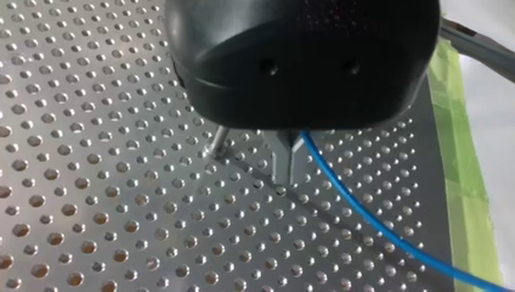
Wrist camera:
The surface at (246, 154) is 0 cm above the work surface.
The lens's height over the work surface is 25 cm.
